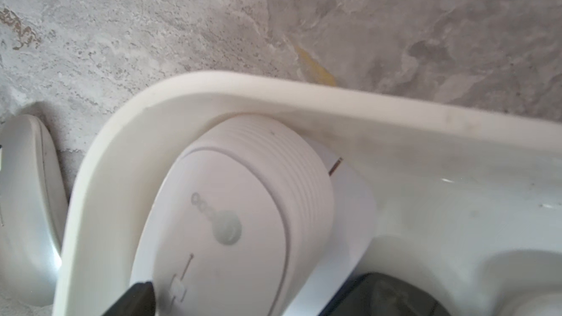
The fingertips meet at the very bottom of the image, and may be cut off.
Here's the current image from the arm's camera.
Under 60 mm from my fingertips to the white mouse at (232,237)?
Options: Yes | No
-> Yes
